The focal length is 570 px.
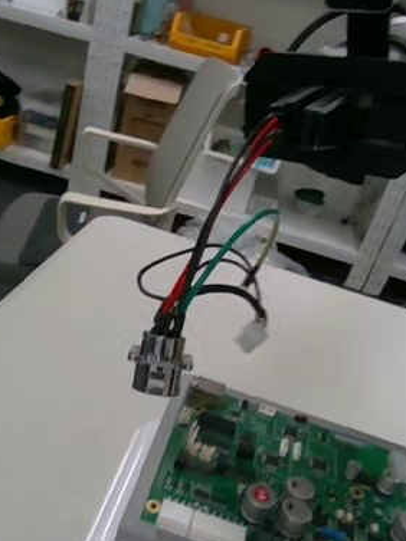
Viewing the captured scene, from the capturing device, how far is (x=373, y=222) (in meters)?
2.778

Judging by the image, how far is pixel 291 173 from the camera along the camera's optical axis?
3.064m

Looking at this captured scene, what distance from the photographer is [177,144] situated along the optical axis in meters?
1.393

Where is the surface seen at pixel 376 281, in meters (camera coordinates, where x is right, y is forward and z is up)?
(0.873, 2.888, -0.058)

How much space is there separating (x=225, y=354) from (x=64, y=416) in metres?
0.252

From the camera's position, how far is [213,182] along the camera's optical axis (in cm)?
274.5

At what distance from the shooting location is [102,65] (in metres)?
2.549

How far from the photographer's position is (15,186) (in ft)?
9.448

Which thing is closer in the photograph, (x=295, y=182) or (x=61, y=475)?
(x=61, y=475)

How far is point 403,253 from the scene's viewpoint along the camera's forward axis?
291.4 cm

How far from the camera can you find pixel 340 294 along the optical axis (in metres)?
1.024

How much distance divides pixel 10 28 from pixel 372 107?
3.007 m

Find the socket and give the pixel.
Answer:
(160, 363)

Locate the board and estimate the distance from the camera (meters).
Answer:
(287,494), 0.342 meters

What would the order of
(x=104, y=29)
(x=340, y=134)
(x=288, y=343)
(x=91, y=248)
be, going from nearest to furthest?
(x=340, y=134) < (x=288, y=343) < (x=91, y=248) < (x=104, y=29)

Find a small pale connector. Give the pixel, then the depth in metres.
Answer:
[254,335], 0.820 metres

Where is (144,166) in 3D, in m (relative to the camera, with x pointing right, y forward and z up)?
(-0.278, 2.708, 0.493)

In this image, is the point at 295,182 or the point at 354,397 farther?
the point at 295,182

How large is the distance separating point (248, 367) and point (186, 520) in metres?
0.436

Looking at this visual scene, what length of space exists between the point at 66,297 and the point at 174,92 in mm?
1984
